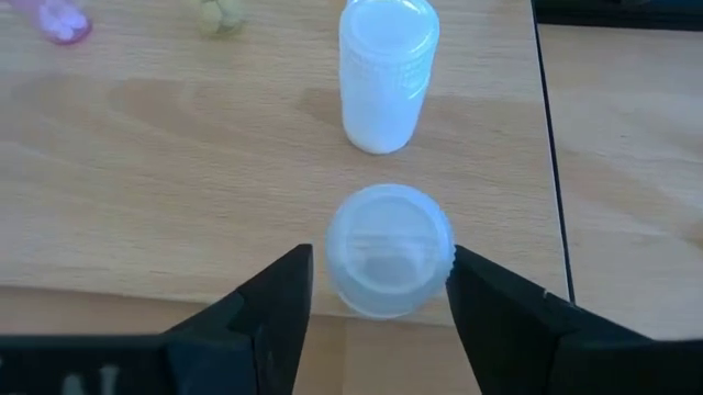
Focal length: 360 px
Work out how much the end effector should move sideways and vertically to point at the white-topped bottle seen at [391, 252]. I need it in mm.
right by 1; up by 6
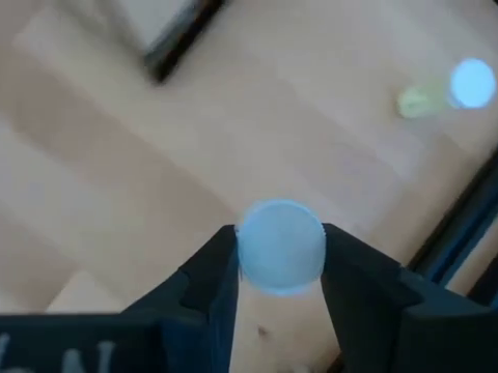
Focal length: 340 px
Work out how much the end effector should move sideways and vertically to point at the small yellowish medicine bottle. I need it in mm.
right by 114; up by 41
